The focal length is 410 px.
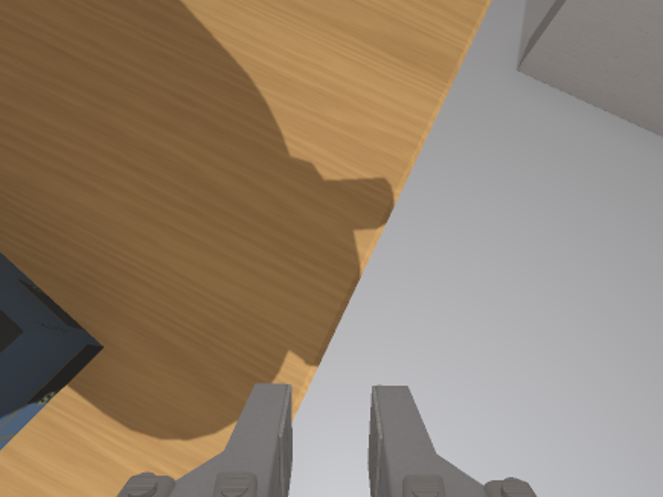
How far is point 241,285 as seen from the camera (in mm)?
131

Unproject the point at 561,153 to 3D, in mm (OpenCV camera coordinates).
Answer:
(612, -252, 1082)

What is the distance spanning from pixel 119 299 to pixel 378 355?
795mm

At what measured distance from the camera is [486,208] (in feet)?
3.313

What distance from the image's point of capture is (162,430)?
115 millimetres

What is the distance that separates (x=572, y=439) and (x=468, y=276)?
0.402 m

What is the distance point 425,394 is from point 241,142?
2.698 feet

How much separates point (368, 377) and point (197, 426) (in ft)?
2.562

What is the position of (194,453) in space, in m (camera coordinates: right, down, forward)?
(-0.039, 0.058, 0.114)

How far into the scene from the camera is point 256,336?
0.126 meters

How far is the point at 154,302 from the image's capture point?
127 mm

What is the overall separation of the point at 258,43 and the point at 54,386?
13.6 centimetres

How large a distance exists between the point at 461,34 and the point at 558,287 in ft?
3.091

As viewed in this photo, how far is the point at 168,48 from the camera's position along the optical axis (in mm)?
157

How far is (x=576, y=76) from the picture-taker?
1090 millimetres

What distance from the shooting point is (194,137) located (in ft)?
0.479

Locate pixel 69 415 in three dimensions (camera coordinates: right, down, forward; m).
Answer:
(-0.074, 0.047, 0.115)

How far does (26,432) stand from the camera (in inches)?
4.43
